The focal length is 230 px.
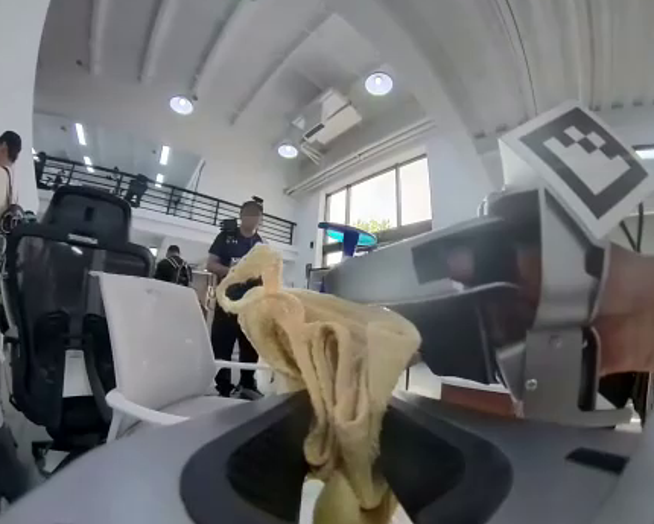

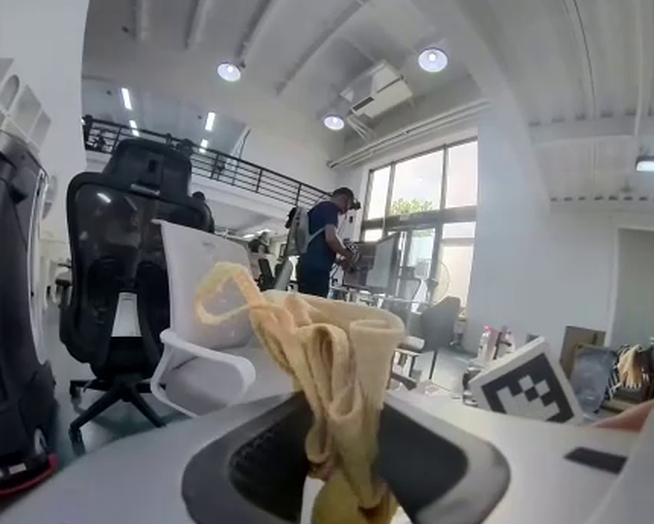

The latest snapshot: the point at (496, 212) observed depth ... 3.5 meters
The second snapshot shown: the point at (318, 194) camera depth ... 6.6 meters
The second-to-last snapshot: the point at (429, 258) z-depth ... 0.1 meters
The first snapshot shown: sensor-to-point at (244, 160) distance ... 6.2 meters
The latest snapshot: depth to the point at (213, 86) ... 4.8 meters
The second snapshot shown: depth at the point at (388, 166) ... 6.1 meters
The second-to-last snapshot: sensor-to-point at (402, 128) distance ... 4.5 meters
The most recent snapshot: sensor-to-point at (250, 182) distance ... 5.8 meters
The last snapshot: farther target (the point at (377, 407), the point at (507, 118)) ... the point at (507, 118)
